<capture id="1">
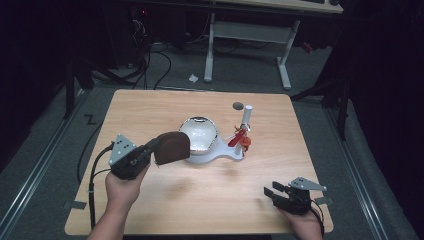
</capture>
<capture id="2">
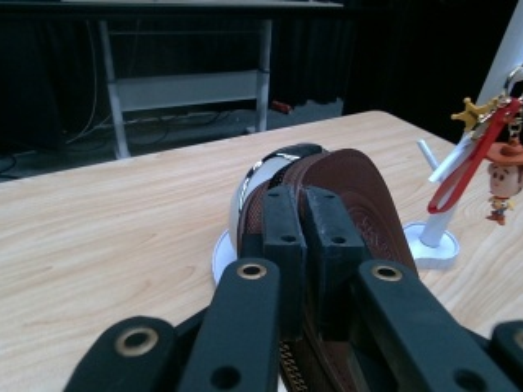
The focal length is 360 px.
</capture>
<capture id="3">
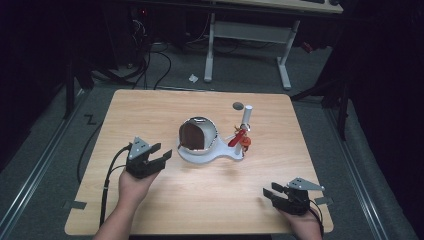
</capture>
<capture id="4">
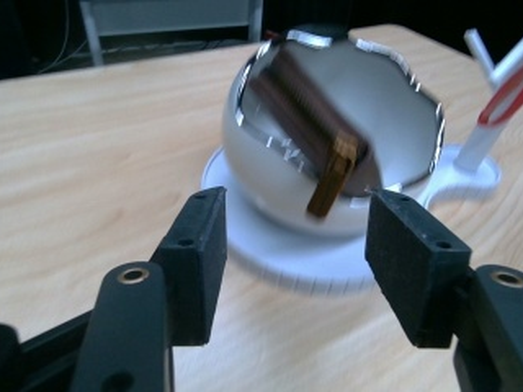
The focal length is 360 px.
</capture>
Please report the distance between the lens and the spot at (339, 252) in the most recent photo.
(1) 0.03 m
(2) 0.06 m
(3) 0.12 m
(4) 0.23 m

(4)

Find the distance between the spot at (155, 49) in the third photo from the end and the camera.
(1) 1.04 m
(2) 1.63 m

(2)

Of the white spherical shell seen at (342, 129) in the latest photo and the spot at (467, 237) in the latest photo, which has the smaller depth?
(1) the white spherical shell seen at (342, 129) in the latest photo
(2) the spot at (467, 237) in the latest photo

(1)

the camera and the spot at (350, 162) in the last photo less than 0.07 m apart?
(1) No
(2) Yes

(1)

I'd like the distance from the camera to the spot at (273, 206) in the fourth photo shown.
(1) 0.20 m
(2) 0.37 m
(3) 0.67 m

(1)

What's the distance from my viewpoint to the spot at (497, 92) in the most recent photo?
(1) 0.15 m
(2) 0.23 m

(2)

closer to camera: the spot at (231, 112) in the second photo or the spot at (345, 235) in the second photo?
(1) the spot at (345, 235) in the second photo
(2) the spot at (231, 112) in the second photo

(1)

